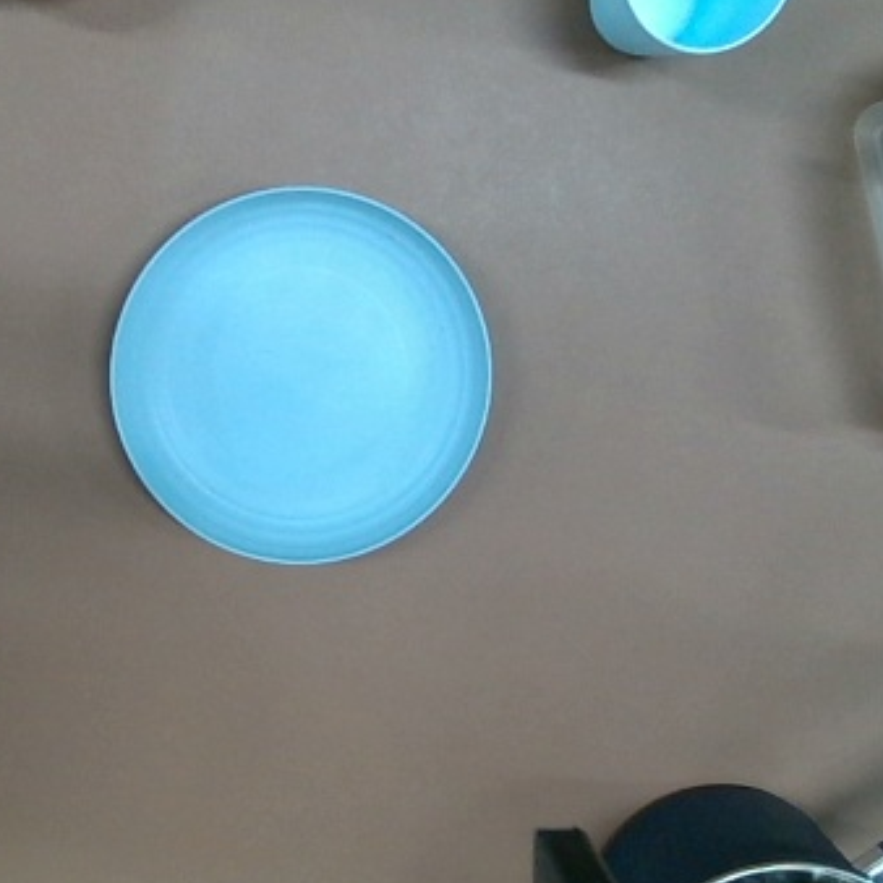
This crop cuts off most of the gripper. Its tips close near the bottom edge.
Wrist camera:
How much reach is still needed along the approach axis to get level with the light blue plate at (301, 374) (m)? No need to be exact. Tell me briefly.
The light blue plate: 0.40 metres.

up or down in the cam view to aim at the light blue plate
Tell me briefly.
Up, toward the light blue plate.

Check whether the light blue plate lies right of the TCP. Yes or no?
Yes

